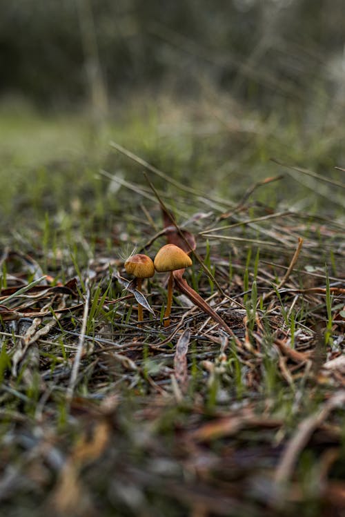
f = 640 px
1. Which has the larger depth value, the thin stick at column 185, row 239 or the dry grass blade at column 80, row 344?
The thin stick
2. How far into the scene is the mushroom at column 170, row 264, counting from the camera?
Roughly 15.4 in
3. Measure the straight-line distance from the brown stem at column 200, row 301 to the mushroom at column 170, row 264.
Roughly 1.4 in
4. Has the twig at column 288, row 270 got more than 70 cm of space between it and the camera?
No
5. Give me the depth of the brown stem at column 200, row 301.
Roughly 16.1 in
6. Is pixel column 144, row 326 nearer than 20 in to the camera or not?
Yes
